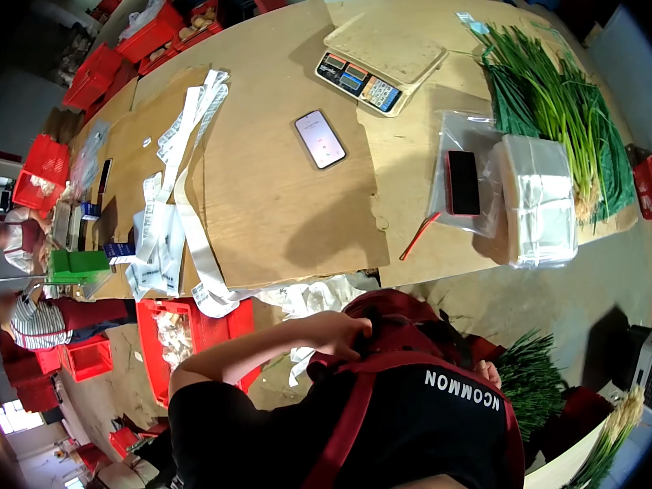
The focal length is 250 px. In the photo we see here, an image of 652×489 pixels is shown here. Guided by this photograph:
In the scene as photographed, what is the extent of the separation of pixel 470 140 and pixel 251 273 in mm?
674

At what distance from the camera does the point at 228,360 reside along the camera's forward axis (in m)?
0.29

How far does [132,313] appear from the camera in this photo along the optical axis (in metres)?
1.21

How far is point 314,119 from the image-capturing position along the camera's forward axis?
1.970 feet

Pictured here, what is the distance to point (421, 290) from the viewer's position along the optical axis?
4.646 feet

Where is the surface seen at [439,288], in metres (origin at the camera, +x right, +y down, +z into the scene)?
(0.672, 0.257, 1.360)

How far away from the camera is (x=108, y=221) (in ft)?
2.54

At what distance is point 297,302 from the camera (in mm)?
1204

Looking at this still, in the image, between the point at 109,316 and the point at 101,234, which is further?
the point at 109,316

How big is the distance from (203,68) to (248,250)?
28.28 inches

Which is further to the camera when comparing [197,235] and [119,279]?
[119,279]

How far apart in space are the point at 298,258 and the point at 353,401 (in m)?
0.45

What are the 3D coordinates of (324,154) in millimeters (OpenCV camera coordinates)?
(-4, -219, 586)

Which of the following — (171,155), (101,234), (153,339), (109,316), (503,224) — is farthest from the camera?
(109,316)

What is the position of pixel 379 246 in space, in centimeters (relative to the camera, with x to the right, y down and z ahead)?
(12.5, 0.4, 57.5)

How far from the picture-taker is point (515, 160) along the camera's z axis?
0.43 m

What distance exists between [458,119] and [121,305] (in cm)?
191.8

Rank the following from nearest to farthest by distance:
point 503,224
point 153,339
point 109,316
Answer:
point 503,224 → point 153,339 → point 109,316

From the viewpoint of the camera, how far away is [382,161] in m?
0.57

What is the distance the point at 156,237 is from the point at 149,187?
0.18 metres

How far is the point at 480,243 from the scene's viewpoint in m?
0.53

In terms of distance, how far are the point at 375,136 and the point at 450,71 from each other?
1.132 feet

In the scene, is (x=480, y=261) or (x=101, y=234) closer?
(x=480, y=261)
